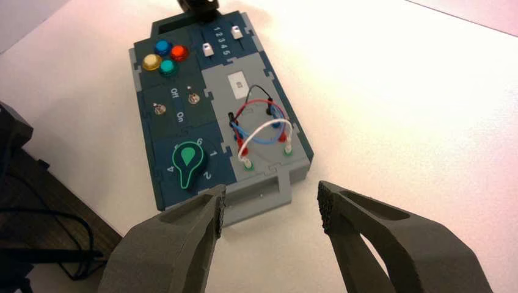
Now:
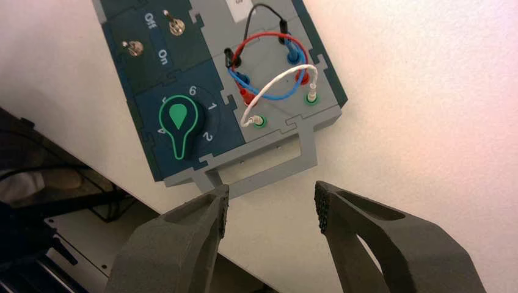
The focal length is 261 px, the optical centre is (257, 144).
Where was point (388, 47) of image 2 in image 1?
[345, 129]
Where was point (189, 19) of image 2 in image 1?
[203, 94]
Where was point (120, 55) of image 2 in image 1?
[146, 113]
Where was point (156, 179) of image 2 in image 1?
[158, 208]
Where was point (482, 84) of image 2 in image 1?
[413, 158]
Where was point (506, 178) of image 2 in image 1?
hidden
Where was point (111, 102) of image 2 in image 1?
[123, 152]
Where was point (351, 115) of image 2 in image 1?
[318, 175]
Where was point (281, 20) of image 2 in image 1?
[269, 98]
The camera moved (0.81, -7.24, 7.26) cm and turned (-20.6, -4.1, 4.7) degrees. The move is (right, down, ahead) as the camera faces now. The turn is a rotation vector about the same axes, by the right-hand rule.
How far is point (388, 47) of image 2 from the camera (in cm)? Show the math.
Match in image 1: (345, 129)
Lens distortion: small
Without the rotation = (345, 129) rotated by (20.6, 4.1, -4.7) degrees = (371, 17)
Shift in y = 17 - 47 = -30 px
Pixels from centre = 17 - 144 = -127 px
Depth = (focal length × move down - pixels from centre × move ahead) / shift = (261 × (-7.24) - (-127) × 7.26) / (-30) = (-1889.64 - (-922.02)) / (-30) = -967.62 / (-30) = 32.3 cm
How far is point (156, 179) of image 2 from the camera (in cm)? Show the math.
Match in image 1: (158, 208)
Lens distortion: small
Without the rotation = (158, 208) rotated by (20.6, 4.1, -4.7) degrees = (183, 119)
Shift in y = 119 - 179 = -60 px
Pixels from centre = 119 - 144 = -25 px
Depth = (focal length × move down - pixels from centre × move ahead) / shift = (261 × (-7.24) - (-25) × 7.26) / (-60) = (-1889.64 - (-181.5)) / (-60) = -1708.14 / (-60) = 28.5 cm
